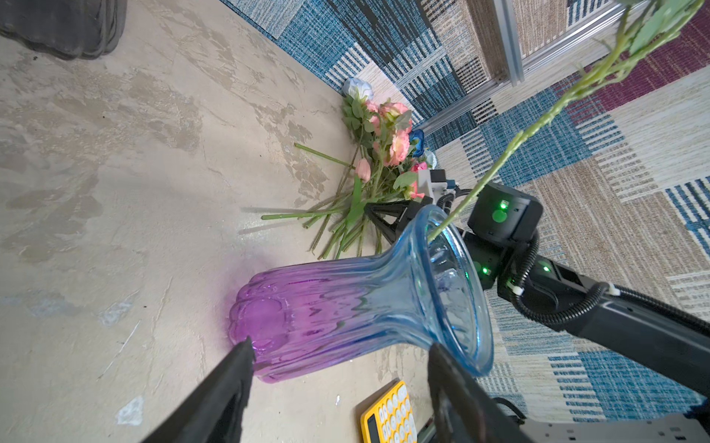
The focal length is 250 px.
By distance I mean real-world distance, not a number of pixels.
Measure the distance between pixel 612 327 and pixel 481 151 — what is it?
607 mm

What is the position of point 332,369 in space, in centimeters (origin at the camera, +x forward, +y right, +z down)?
(33.9, -3.2, 18.6)

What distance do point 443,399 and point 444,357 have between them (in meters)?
0.013

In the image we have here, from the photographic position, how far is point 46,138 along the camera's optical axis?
0.185m

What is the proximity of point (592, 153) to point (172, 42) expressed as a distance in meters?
0.886

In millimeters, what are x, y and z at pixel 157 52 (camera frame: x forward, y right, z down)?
(283, -239, -191)

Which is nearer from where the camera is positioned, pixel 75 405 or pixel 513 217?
pixel 75 405

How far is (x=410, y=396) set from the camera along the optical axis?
45.9cm

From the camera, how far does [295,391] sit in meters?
0.287

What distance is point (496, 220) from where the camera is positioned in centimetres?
31.9

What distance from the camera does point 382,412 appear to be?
0.367 m

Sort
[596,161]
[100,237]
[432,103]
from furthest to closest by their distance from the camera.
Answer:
[432,103]
[596,161]
[100,237]

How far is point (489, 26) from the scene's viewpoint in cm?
61.2

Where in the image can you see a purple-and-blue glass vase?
(346, 307)

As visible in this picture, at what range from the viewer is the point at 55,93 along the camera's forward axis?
19.7cm

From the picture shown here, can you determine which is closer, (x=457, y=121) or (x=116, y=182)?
(x=116, y=182)

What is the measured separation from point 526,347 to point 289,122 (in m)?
0.770

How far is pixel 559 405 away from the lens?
0.631m
